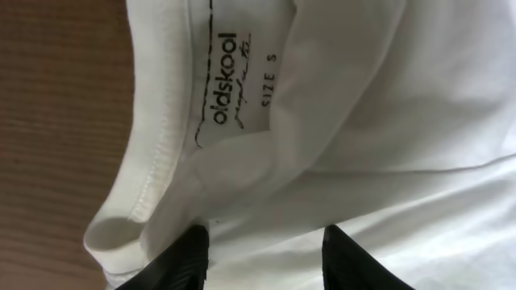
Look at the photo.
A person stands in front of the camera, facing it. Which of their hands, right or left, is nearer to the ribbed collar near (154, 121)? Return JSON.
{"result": "right"}
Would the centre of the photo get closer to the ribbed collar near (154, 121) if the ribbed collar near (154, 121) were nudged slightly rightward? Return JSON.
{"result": "yes"}
